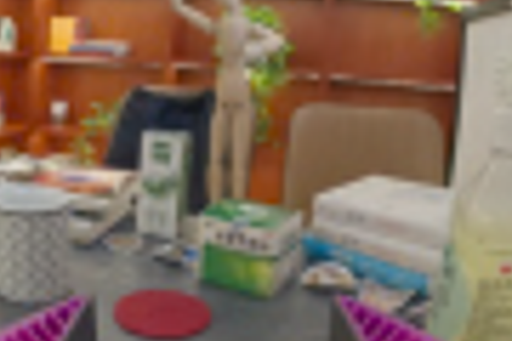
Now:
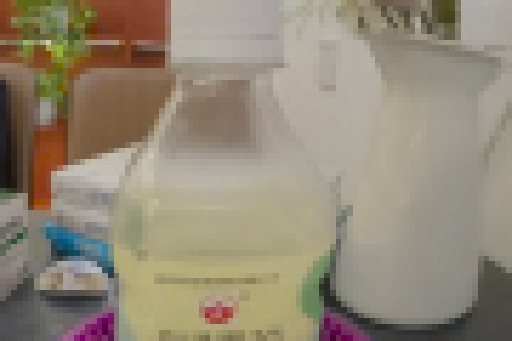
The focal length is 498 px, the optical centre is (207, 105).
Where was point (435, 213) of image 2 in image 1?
out of view
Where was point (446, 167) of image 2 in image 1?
out of view
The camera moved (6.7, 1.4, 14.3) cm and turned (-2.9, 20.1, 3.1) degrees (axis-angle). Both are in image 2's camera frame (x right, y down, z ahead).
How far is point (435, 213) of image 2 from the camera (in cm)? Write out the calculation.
Same point in image 1: out of view, so can't triangulate
Estimated depth ≈ 30.8 cm
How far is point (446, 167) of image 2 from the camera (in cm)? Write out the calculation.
Same point in image 1: out of view, so can't triangulate
Estimated depth ≈ 30.7 cm
